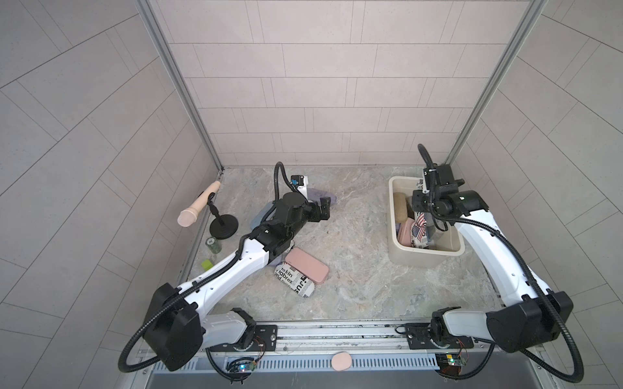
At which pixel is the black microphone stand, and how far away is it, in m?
(221, 228), 0.965 m
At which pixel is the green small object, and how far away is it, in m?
(214, 246), 0.875 m
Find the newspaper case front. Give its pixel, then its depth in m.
(303, 287), 0.813 m
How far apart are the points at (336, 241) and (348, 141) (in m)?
0.486
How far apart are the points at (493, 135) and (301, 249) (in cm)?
87.1
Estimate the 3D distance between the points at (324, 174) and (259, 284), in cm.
58.3
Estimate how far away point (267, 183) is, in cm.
115.4
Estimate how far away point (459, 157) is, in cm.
117.9
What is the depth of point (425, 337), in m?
0.732
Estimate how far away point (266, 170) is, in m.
1.210
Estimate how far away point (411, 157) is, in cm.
123.0
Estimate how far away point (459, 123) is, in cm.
106.9
